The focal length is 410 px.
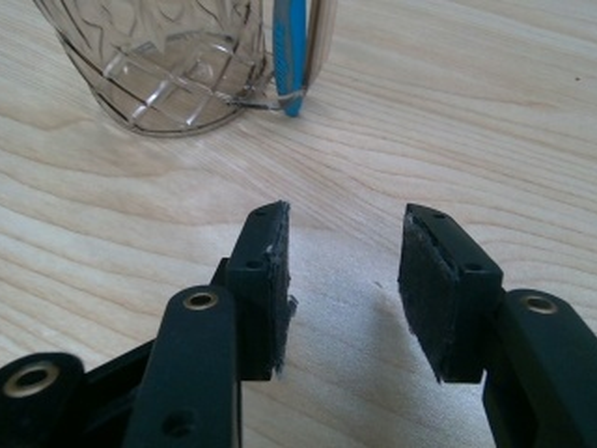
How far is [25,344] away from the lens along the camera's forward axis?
0.12 metres

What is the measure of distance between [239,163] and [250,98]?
27 mm

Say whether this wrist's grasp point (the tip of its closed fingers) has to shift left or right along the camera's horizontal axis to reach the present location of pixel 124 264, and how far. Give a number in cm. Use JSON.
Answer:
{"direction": "left", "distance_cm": 6.8}

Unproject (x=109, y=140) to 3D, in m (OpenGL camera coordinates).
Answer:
(-0.073, 0.032, -0.159)

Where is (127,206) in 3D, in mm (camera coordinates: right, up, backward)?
(-59, 6, -142)

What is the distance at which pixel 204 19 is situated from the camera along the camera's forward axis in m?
0.12

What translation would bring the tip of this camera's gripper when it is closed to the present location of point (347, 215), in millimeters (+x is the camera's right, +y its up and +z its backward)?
(4, 9, -24)

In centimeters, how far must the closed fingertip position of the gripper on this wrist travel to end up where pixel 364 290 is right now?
1.8

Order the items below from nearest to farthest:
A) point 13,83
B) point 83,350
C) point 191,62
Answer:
1. point 83,350
2. point 191,62
3. point 13,83

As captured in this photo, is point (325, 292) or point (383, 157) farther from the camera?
point (383, 157)

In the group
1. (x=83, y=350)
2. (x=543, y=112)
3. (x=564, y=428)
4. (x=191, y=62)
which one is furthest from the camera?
(x=543, y=112)

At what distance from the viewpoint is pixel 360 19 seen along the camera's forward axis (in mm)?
198

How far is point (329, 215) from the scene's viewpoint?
5.35 inches

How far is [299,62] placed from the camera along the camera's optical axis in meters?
0.14

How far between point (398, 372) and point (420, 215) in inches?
1.76

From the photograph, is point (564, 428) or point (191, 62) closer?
point (564, 428)

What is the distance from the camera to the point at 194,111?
0.15 m

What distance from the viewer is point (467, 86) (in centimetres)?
16.9

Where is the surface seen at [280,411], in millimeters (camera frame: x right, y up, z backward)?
(-4, -48, -104)

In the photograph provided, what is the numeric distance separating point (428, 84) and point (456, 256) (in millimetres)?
118

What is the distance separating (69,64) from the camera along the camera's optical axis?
0.19 m

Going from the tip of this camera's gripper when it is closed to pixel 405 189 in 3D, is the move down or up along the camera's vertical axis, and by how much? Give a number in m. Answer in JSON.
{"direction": "up", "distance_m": 0.019}

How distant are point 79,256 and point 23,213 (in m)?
0.03

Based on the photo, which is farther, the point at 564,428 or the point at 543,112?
the point at 543,112

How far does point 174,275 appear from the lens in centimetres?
12.6

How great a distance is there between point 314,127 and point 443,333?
0.339 feet
